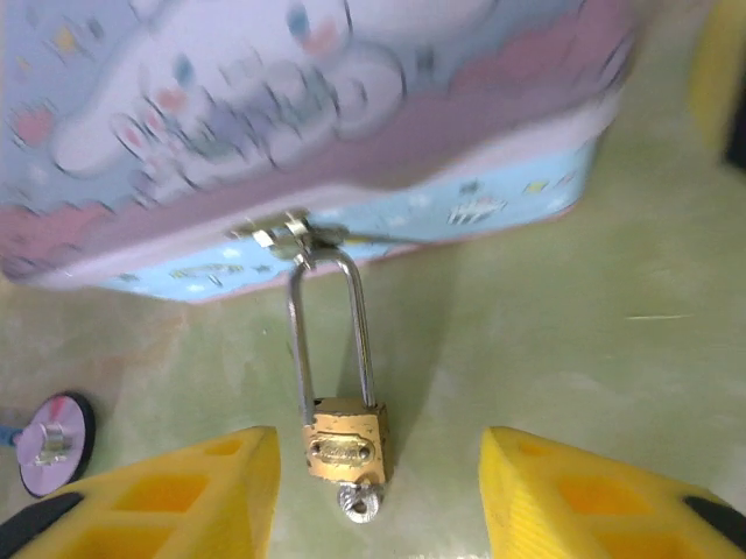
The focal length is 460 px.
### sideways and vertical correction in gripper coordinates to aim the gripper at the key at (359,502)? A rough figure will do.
Left: 1 cm, down: 7 cm

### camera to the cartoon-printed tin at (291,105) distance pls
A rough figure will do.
About 11 cm

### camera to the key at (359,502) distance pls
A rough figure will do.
About 16 cm

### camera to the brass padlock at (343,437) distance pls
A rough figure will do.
About 15 cm

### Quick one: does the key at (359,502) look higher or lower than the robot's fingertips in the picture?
Lower

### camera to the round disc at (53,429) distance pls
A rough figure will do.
About 20 cm

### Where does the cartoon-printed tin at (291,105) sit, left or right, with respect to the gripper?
Left

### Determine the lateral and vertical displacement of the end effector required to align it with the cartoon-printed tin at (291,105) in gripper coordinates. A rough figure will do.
Left: 2 cm, up: 6 cm

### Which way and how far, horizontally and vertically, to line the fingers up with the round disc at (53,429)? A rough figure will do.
Left: 15 cm, down: 8 cm

